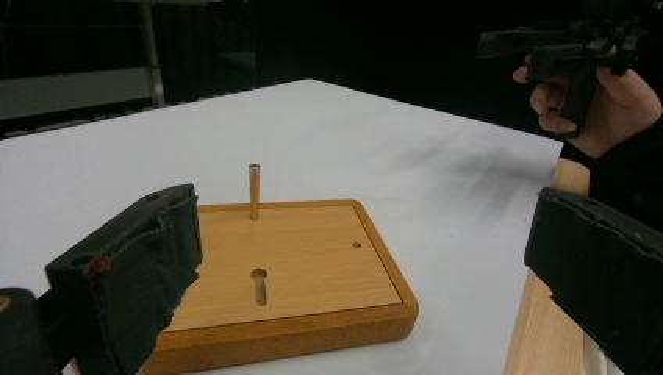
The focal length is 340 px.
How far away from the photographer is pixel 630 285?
6.2cm

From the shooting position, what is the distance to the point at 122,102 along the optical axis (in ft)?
5.849

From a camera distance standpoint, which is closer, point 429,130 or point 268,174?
point 268,174

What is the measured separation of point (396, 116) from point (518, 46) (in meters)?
0.253

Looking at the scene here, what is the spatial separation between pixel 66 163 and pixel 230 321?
282 millimetres

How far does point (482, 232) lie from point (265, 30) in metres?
1.047

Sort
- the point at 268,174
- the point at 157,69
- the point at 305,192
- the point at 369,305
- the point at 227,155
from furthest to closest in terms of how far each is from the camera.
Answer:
the point at 157,69, the point at 227,155, the point at 268,174, the point at 305,192, the point at 369,305

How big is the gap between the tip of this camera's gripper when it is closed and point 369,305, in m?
0.094

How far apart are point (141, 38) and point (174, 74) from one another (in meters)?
0.284

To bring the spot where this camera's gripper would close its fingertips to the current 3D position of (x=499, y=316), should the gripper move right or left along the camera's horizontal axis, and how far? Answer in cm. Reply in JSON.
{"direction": "right", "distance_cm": 9.9}

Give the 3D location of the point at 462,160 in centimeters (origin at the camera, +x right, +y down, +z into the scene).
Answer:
(16.8, -3.6, 43.8)

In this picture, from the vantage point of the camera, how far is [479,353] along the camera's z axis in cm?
19.2

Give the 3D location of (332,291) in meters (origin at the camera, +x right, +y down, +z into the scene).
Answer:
(0.000, 0.059, 0.193)

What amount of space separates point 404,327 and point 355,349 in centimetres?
2.9

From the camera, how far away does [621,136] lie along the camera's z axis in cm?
32.6

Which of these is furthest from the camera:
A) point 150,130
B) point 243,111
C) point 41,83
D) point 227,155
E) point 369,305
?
point 41,83

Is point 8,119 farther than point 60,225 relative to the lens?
Yes

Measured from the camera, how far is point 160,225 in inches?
2.71

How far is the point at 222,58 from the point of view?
2086 mm

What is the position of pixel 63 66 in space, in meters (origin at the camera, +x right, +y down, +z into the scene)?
(-1.183, -0.536, 1.483)

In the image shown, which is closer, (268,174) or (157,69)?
(268,174)

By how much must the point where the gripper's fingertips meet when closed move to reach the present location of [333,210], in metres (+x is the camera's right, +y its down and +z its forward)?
(-0.008, 0.010, 0.153)

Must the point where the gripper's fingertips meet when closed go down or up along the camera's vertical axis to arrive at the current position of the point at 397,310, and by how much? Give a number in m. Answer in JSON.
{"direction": "down", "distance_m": 0.060}

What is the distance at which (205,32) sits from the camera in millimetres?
2027

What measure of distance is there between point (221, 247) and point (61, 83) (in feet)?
5.866

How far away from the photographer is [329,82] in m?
0.936

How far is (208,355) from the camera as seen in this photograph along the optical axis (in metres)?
0.162
